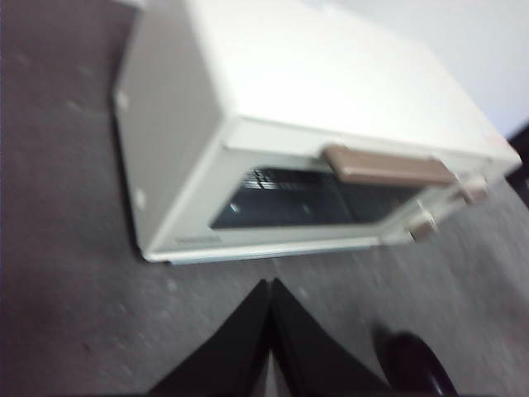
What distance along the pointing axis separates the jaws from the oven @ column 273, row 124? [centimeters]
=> 12.1 cm.
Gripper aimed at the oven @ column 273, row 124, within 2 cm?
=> No.
